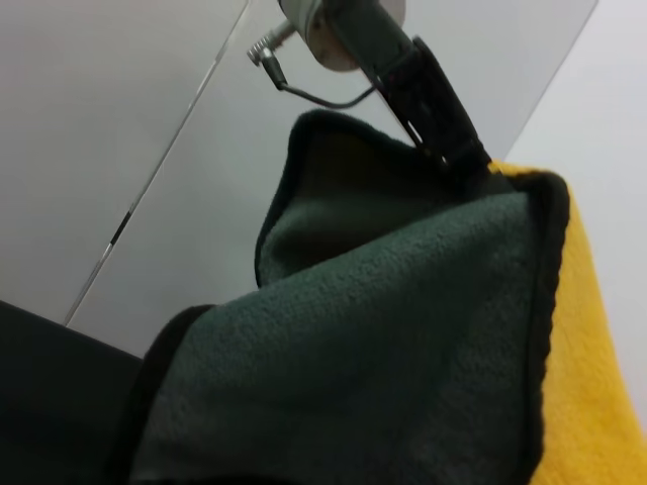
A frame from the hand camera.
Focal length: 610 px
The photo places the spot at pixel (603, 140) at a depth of 728 mm.
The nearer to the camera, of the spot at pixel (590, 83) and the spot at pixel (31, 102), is the spot at pixel (31, 102).
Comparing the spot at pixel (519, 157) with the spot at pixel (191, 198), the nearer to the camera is the spot at pixel (191, 198).
